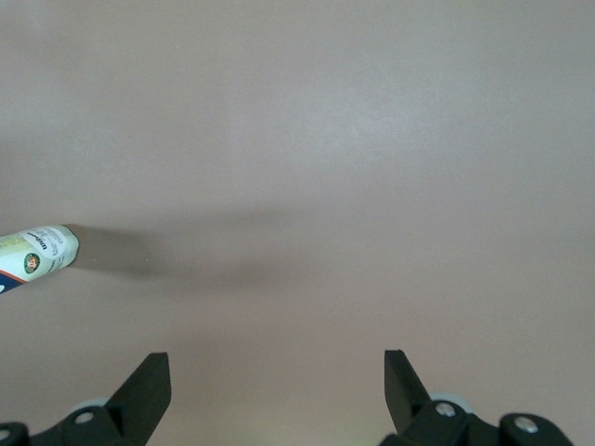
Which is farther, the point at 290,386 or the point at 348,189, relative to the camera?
the point at 290,386

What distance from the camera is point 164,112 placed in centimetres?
57.6

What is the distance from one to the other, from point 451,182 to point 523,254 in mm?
178

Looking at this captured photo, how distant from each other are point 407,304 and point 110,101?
23.14 inches

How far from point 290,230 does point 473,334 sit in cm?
37.1

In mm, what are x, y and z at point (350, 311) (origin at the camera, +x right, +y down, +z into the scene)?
(92, 153, 629)

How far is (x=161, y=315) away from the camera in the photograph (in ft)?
2.072

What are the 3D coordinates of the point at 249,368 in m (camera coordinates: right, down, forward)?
(-0.085, 0.259, 0.647)

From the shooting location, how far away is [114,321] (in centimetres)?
63.4

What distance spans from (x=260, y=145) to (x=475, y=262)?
1.343 ft

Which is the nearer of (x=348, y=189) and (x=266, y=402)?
(x=348, y=189)

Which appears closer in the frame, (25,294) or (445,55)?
(445,55)

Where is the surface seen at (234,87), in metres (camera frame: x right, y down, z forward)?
(-0.098, -0.212, 0.569)

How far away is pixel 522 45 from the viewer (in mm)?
556

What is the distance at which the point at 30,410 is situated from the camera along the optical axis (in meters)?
0.661

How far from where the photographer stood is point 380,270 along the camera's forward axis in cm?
61.6

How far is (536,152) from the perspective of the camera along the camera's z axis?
0.582m

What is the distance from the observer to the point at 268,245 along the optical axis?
61.0 cm

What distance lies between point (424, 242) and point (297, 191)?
0.752 ft

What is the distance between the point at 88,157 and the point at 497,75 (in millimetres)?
661

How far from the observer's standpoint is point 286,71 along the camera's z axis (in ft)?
1.853
